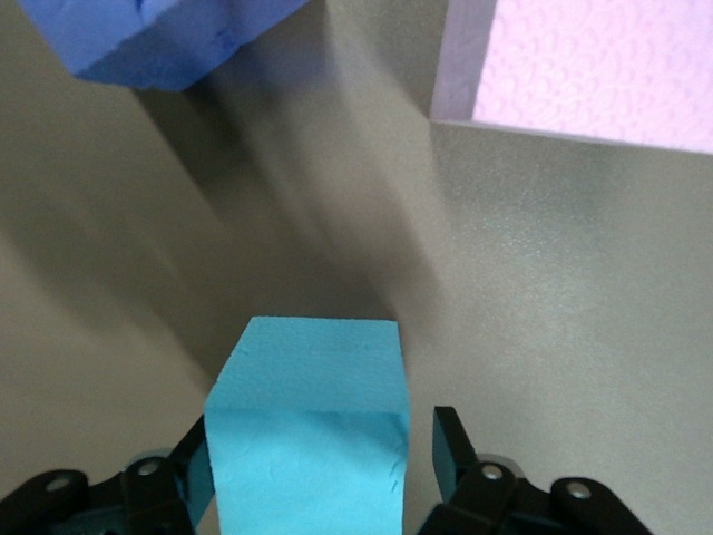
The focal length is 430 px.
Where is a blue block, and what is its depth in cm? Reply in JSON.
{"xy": [308, 401], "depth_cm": 11.8}
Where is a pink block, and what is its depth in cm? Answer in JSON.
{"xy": [609, 71], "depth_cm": 8.4}
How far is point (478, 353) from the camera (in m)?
0.177
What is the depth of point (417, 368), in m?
0.180
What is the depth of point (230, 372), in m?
0.132
